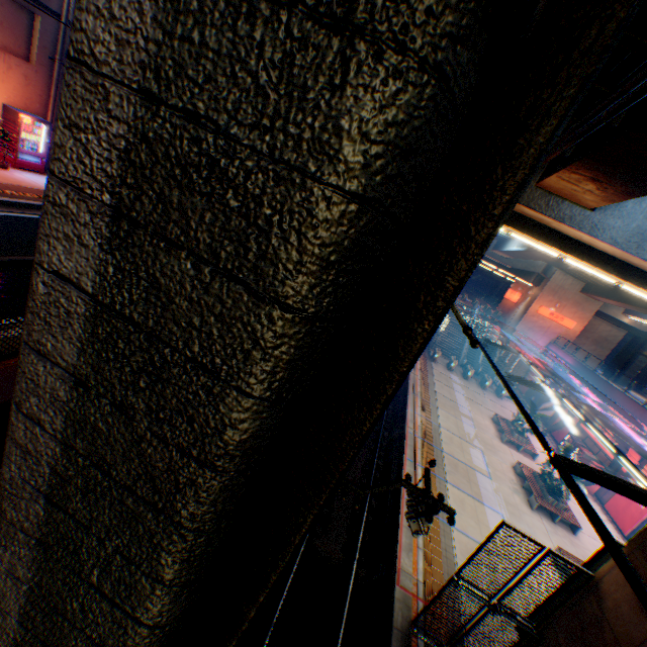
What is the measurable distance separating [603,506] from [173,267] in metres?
32.2

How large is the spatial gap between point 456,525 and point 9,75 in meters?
25.6

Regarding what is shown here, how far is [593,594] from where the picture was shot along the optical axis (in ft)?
26.5

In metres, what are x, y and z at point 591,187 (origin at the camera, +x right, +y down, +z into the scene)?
(8.20, -4.15, 9.88)

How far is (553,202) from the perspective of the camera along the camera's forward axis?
464 inches

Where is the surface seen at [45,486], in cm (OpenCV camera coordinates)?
(-147, 87, 172)

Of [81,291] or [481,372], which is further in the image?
[481,372]

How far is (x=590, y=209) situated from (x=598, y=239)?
1.10 metres

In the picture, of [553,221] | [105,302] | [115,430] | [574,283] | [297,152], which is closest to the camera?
[297,152]

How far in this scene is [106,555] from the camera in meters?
1.70

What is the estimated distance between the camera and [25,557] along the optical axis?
192 cm

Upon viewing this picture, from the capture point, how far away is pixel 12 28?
11523mm

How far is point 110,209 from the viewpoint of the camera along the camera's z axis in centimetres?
123

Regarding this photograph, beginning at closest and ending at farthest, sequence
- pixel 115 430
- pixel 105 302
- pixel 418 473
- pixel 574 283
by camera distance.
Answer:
pixel 105 302, pixel 115 430, pixel 418 473, pixel 574 283

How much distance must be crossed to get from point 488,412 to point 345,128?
3380 cm

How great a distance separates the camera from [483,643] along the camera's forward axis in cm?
957

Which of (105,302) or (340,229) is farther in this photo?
(105,302)

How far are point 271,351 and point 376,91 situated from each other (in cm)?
87

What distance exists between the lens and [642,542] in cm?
767

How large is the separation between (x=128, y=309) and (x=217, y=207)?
58 centimetres

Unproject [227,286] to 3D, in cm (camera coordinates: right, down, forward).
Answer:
(-34, -13, 116)

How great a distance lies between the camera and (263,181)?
1.05m

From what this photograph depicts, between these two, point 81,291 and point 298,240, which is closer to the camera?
point 298,240
